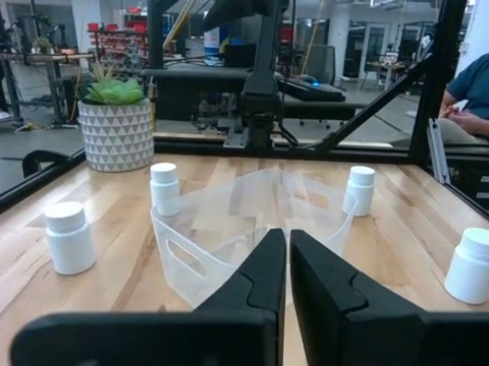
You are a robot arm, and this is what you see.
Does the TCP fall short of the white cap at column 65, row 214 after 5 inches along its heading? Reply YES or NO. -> YES.
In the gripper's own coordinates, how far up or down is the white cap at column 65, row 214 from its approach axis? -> Down by 3.4 inches.
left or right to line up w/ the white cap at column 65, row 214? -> Left.
